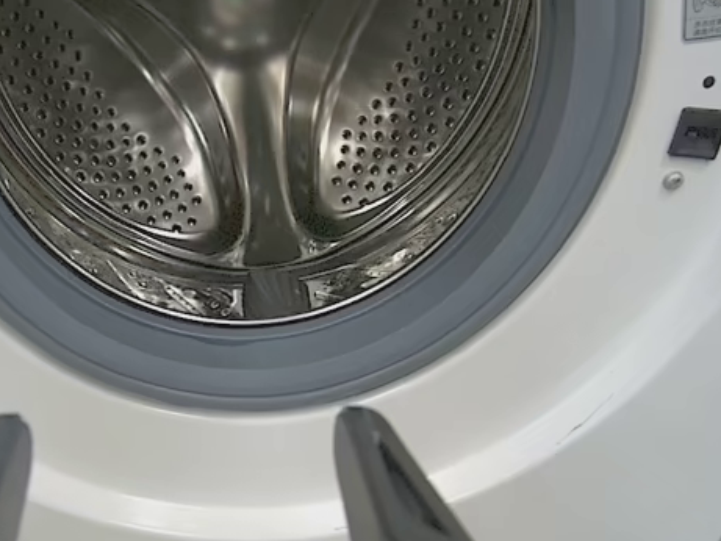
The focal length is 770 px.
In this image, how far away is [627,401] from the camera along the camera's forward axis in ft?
1.345

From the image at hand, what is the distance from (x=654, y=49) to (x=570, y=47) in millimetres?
35

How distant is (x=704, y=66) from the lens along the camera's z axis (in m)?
0.355

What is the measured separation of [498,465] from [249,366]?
141mm

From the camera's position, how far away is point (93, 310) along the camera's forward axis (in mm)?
378

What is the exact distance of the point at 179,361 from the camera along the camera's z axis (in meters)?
0.387

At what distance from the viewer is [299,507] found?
430 mm

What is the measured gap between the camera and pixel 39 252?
36.7 cm

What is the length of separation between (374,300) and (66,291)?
0.159 meters

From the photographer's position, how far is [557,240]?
38.2cm

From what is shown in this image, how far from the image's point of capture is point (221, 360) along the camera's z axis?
1.297 ft

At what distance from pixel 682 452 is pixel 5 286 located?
0.354 metres

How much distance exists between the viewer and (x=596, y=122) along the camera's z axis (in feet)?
1.173

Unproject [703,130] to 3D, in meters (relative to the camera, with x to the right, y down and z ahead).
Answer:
(0.144, -0.059, 0.367)

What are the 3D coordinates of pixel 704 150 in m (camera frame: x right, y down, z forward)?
(0.147, -0.051, 0.371)

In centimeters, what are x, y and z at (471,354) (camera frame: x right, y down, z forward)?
(5.4, 4.3, 40.7)
